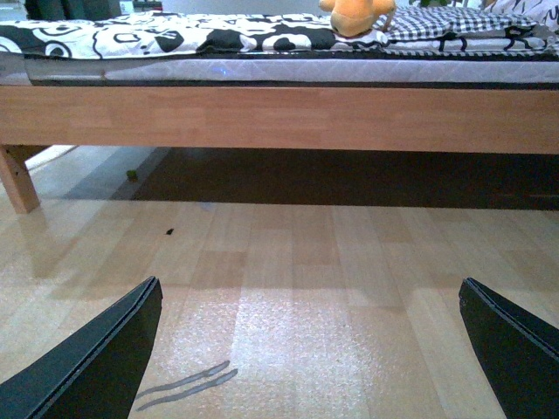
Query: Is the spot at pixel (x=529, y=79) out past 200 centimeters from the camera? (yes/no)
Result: No.
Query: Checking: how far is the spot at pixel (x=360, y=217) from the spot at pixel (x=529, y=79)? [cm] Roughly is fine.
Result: The distance of the spot at pixel (x=360, y=217) from the spot at pixel (x=529, y=79) is about 59 centimeters.
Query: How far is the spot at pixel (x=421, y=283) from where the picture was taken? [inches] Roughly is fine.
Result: The spot at pixel (x=421, y=283) has a depth from the camera of 34 inches.
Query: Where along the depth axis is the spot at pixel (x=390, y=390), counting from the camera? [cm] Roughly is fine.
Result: The camera is separated from the spot at pixel (x=390, y=390) by 61 centimeters.
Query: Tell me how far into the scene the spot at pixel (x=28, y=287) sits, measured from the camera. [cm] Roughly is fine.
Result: The spot at pixel (x=28, y=287) lies at roughly 86 centimeters from the camera.
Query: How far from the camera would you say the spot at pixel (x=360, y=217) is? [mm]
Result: In this image, the depth of the spot at pixel (x=360, y=217) is roughly 1119 millimeters.
